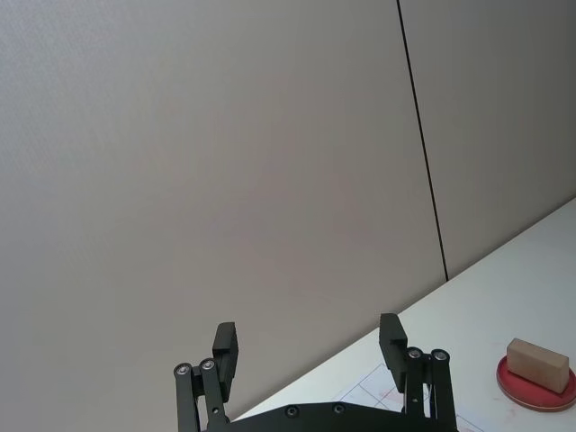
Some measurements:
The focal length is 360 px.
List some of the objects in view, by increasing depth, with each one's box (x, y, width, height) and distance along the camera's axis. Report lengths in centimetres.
- wooden block: [507, 338, 62, 55]; 30.5 cm
- red plate: [497, 356, 79, 55]; 31.7 cm
- white grid paper: [335, 363, 151, 69]; 37.4 cm

